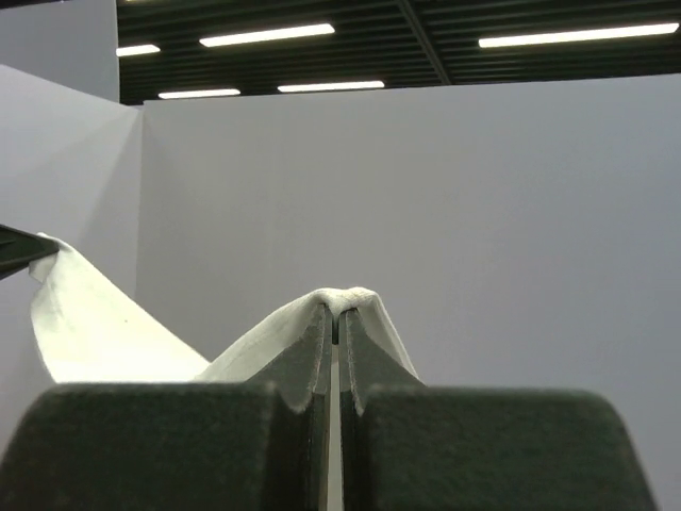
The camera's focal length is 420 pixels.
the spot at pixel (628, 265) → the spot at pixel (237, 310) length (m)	0.76
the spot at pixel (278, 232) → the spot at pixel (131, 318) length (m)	0.53
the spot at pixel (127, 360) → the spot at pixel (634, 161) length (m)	0.75
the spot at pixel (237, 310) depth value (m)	0.95
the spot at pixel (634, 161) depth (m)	0.65
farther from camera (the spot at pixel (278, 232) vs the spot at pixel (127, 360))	spot at pixel (278, 232)
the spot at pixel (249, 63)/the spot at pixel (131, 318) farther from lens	spot at pixel (249, 63)
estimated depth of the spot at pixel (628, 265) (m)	0.65
